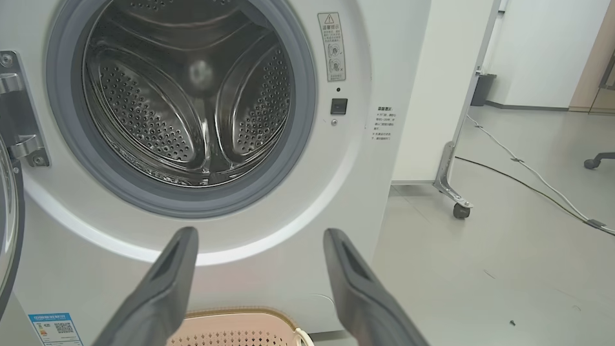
From where the camera is, is the spot at pixel (x=274, y=206) the more distant one compared to the spot at pixel (x=614, y=101)? (yes/no)

No

Tell me the distance from the viewpoint to the spot at pixel (x=518, y=189). No need to be exact.

1405 mm

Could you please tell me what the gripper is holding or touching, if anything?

The gripper is not holding anything; its fingers are open and empty.

Estimate the distance between the camera and the tall label located at (x=331, y=46). No need to be exact.

397 mm

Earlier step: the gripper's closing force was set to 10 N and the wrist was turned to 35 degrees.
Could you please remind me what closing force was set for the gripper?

The closing force was set to 10 N.

Depth-wise, the spot at pixel (x=418, y=138) or the spot at pixel (x=249, y=250): which comes first?

The spot at pixel (x=249, y=250)

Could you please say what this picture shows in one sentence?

It shows an open front-loading washing machine with an empty metal drum, seen from behind two dark gripper fingers.

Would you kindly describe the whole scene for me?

A white front-loading washing machine stands with its door open, showing an empty metal drum. Two dark gripper fingers reach in from the bottom of the view, and part of a light pink basket with holes can be seen below the machine. To the right is a pale floor with cables running across it and a caster wheel on a metal leg.

